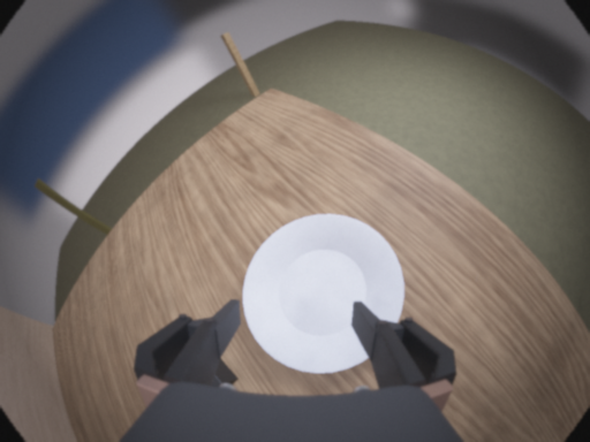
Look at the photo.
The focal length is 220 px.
- Seen from the camera, which is farther off, the spot at pixel x=145, y=205 or the plate at x=319, y=290?
(A) the spot at pixel x=145, y=205
(B) the plate at x=319, y=290
- (A)
- Seen from the camera, which is farther off, the spot at pixel x=142, y=206 or the spot at pixel x=383, y=162?
(A) the spot at pixel x=383, y=162
(B) the spot at pixel x=142, y=206
- (B)
- Seen from the camera, which is farther off, the spot at pixel x=436, y=319 or the spot at pixel x=485, y=191?
(A) the spot at pixel x=436, y=319
(B) the spot at pixel x=485, y=191
- (B)
- Seen from the camera, which is farther off, the spot at pixel x=500, y=105 or the spot at pixel x=420, y=73?
(A) the spot at pixel x=500, y=105
(B) the spot at pixel x=420, y=73
- (B)
- What's the length of the vector from the spot at pixel x=145, y=205 to the spot at pixel x=383, y=162?
(A) 872 mm
(B) 251 mm
(C) 468 mm
- (C)
